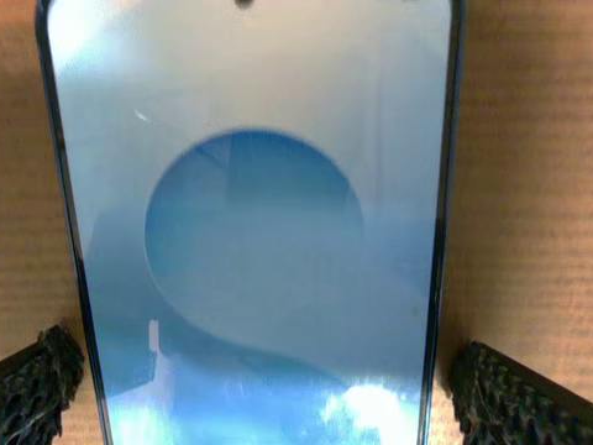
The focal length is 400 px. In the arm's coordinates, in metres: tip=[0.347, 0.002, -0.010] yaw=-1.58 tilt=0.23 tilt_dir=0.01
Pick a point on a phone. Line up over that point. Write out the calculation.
Phone: at (252, 115)
Spot straight below the gripper: (261, 364)
Offset right in the image ≈ -0.003 m
Offset up in the image ≈ 0.057 m
Image right, in the arm's axes = (cos(yaw), sin(yaw)) = (cos(-1.58), sin(-1.58)) = (-0.009, -1.000)
Image up, in the arm's axes = (-sin(yaw), cos(yaw)) = (1.000, -0.009)
Move = offset right × image right + offset up × image up = -0.003 × (-0.009, -1.000) + 0.057 × (1.000, -0.009) = (0.057, 0.002) m
Target = tip + move = (0.347, 0.002) + (0.057, 0.002) = (0.404, 0.004) m
Length of the move = √(0.057² + 0.002²) = 0.057 m
Lined up already (within 0.02 m)? 0.057 ≥ 0.02, so no
